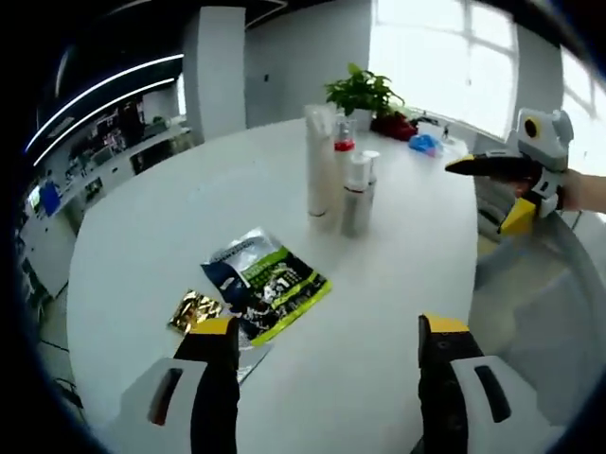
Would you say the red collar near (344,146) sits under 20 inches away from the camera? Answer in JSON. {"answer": true}
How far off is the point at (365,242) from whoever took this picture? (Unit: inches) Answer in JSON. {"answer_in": 11.8}
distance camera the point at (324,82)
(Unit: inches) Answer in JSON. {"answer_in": 81.7}
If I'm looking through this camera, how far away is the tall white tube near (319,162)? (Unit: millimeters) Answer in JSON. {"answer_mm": 241}
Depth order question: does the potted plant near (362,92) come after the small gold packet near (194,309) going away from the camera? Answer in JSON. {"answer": true}
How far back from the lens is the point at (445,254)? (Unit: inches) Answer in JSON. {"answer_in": 11.0}
